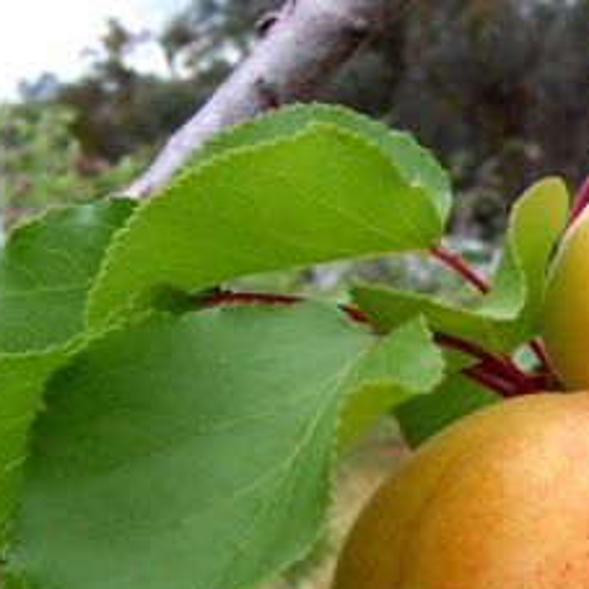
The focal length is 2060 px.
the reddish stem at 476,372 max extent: 0.037 m
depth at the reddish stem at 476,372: 0.230 m
